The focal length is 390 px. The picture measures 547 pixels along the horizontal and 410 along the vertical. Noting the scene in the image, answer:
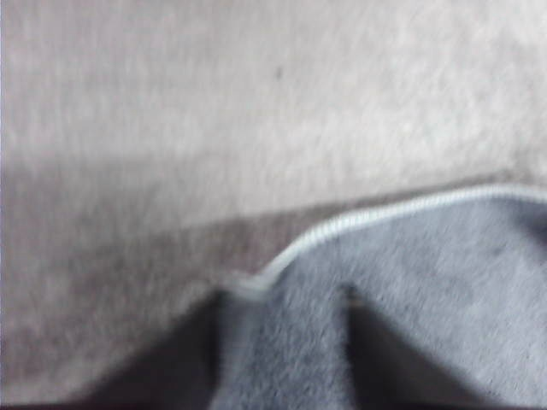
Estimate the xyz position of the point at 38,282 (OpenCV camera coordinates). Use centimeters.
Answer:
(-6.4, 2.0, 10.2)

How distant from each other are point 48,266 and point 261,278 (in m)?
0.065

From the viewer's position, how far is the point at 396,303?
171mm

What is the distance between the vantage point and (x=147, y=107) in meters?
0.124

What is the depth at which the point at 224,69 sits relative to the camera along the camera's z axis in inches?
5.59

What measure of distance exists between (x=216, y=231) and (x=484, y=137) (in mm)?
187

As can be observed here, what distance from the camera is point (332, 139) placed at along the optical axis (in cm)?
16.7

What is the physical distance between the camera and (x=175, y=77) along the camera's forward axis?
0.131m

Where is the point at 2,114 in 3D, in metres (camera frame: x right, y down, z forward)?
(-0.074, -0.024, 0.103)

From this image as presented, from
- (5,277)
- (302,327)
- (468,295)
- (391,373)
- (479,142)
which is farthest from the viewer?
(479,142)

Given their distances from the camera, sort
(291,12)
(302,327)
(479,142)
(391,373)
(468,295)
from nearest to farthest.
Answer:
(391,373), (302,327), (291,12), (468,295), (479,142)

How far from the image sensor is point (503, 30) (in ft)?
0.895

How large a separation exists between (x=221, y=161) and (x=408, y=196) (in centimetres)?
10.0

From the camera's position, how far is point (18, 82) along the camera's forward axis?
0.346 ft

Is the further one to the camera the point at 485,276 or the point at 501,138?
the point at 501,138

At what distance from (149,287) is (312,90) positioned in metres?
0.102

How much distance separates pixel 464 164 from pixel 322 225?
112 mm

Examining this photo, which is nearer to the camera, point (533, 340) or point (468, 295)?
point (468, 295)

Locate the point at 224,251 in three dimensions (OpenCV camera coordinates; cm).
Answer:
(-2.1, 1.6, 13.2)

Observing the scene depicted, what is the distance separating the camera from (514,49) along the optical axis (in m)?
0.278

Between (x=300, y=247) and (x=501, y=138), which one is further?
(x=501, y=138)

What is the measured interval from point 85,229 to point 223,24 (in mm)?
88

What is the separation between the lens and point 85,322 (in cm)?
10.7
